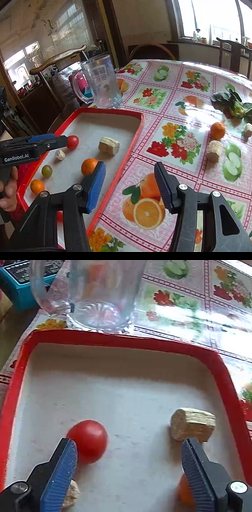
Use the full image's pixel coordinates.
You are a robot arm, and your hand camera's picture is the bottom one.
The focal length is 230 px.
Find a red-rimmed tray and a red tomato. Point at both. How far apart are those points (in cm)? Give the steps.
Red-rimmed tray: at (125, 342), depth ~ 22.9 cm
Red tomato: at (90, 439), depth ~ 15.8 cm
Offset across the image ~ 8.5 cm
Depth offset = 22.9 - 15.8 = 7.1 cm
Straight-line distance = sqrt(offset across the image**2 + depth offset**2) = sqrt(8.5**2 + 7.1**2) = 11.1 cm
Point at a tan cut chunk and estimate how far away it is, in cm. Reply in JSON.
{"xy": [192, 424], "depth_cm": 18.4}
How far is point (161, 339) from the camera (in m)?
0.233
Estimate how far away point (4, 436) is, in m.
0.146
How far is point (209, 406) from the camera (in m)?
0.229
